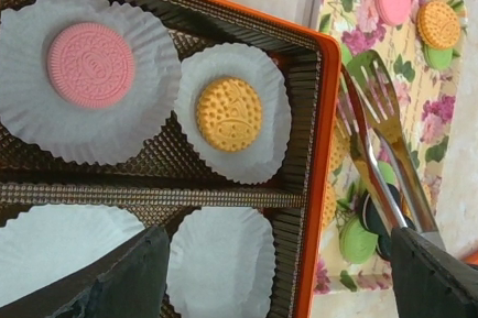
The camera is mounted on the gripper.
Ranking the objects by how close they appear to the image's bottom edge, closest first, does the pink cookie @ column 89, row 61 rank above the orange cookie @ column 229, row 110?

no

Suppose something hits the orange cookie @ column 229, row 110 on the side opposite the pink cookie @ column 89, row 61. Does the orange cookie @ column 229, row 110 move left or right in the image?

left

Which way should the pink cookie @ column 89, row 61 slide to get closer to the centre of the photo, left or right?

right

